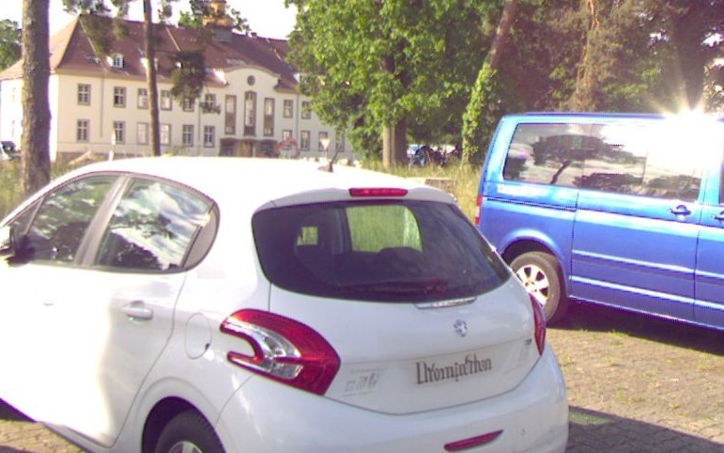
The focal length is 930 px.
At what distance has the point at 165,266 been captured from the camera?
3649 millimetres

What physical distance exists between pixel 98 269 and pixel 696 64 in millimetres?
44258

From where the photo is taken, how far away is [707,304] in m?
7.47

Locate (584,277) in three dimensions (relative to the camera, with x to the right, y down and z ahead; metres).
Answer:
(1.95, 0.43, 8.31)

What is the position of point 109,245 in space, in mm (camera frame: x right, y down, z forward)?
(-1106, 78, 4048)

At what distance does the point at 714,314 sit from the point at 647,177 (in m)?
1.17

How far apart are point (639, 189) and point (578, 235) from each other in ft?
2.24

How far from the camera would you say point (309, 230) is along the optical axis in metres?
3.48

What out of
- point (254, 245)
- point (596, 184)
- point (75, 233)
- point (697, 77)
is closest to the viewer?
point (254, 245)

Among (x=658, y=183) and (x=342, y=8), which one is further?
(x=342, y=8)

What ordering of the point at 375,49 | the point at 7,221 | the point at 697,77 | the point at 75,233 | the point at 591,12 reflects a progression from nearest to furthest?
the point at 75,233, the point at 7,221, the point at 591,12, the point at 375,49, the point at 697,77

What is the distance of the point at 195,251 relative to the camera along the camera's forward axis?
11.4 feet

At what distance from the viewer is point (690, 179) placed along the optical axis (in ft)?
24.5

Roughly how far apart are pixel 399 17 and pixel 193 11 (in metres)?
16.6

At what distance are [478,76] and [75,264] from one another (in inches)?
1341

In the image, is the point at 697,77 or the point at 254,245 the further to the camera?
the point at 697,77

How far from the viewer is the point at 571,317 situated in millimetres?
9056

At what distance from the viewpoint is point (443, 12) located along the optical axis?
1617 inches

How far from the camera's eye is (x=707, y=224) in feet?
24.5

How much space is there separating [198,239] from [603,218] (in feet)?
17.6

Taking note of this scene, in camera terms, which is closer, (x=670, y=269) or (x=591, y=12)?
(x=670, y=269)

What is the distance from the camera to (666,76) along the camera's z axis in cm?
5181

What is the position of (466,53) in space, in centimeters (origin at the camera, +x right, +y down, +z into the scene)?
(439, -708, 3919)
